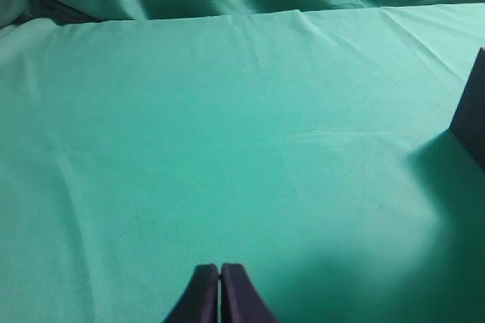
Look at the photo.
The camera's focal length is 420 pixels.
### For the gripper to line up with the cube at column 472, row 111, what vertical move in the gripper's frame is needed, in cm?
up 1.0 cm

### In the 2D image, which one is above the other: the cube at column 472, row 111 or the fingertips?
the cube at column 472, row 111

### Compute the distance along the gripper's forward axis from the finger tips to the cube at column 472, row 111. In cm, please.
24.0 cm

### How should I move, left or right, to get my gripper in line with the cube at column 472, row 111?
right

